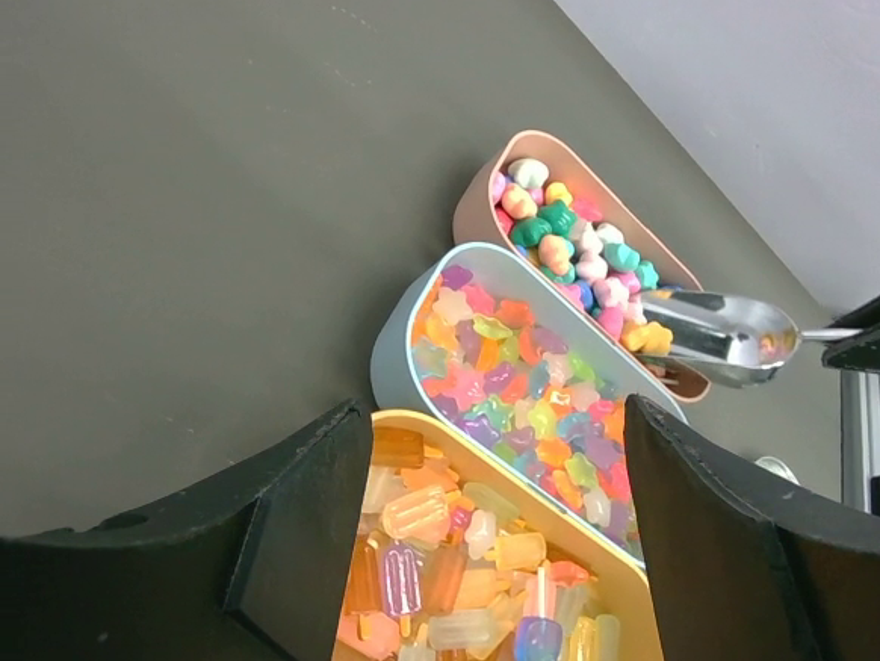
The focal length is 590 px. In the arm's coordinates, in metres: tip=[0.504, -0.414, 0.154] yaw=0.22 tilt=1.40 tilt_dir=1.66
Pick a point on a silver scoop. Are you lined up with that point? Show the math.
Silver scoop: pixel (737, 341)
Going straight down, the gripper lands at: (323, 499)
Offset right in the picture ≈ 0.208 m
Offset up in the picture ≈ 0.104 m
Picture right, in the arm's axes = (cos(yaw), sin(yaw)) = (cos(0.22), sin(0.22)) = (0.976, 0.218)
Picture up, in the arm's axes = (-sin(yaw), cos(yaw)) = (-0.218, 0.976)
Move = offset right × picture right + offset up × picture up = 0.208 × (0.976, 0.218) + 0.104 × (-0.218, 0.976) = (0.180, 0.147) m
Goal = tip + move = (0.504, -0.414) + (0.180, 0.147) = (0.684, -0.267) m
Distance to move = √(0.180² + 0.147²) = 0.232 m
Lined up (within 0.02 m)? 0.232 ≥ 0.02, so no
